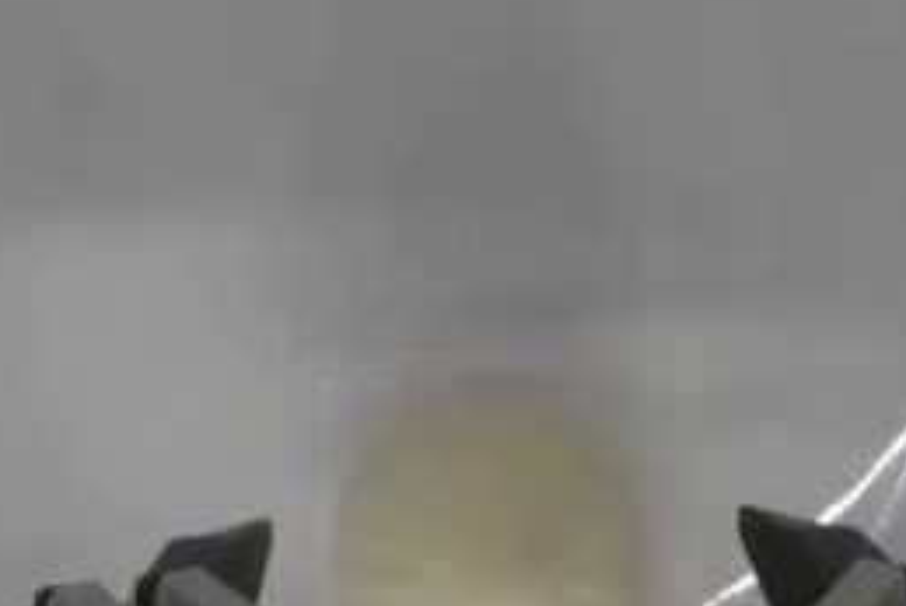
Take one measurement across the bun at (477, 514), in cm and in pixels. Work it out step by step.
Actual span ≈ 8.3 cm
Edge pixels: (337, 514), (641, 514)
Span in the image = 641 - 337 = 304 px
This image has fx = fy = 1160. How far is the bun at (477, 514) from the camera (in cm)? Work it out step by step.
Distance = focal length × actual span / span in the image = 1160 × 8.3 / 304 = 31.7 cm
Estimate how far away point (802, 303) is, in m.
0.32
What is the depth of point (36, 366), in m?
0.29
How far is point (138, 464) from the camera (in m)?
0.29
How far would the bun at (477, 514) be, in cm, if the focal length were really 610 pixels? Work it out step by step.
Distance = focal length × actual span / span in the image = 610 × 8.3 / 304 = 16.7 cm
